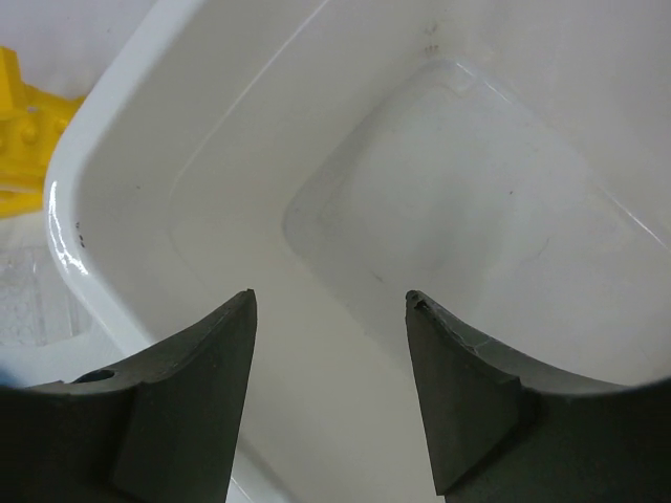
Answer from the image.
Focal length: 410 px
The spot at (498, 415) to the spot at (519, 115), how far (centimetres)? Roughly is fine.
26cm
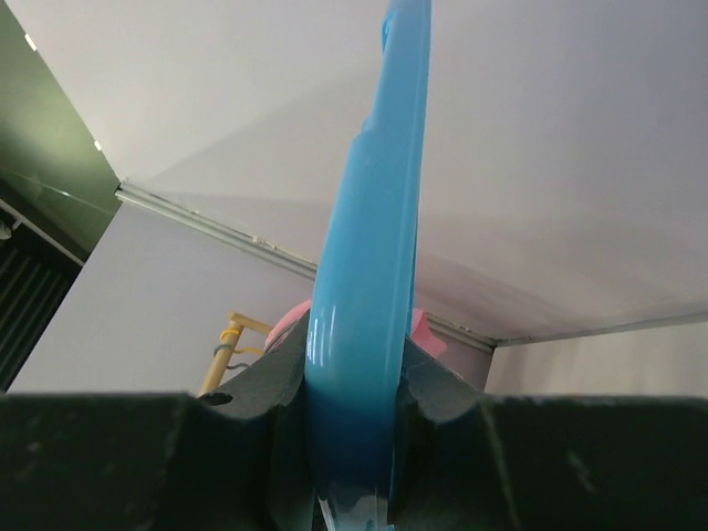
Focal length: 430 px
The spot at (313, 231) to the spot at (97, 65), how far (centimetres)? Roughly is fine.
43cm
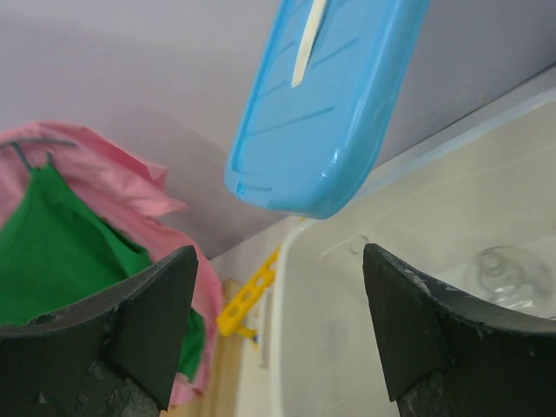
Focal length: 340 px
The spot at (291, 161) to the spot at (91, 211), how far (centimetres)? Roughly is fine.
41cm
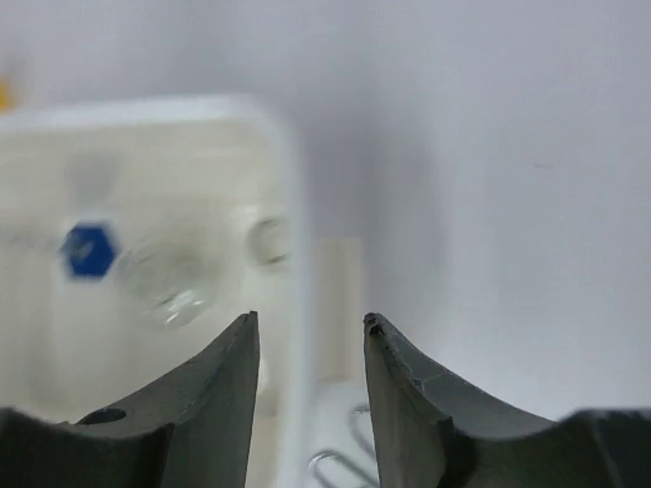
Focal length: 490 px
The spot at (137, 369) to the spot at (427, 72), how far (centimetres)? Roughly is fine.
36cm
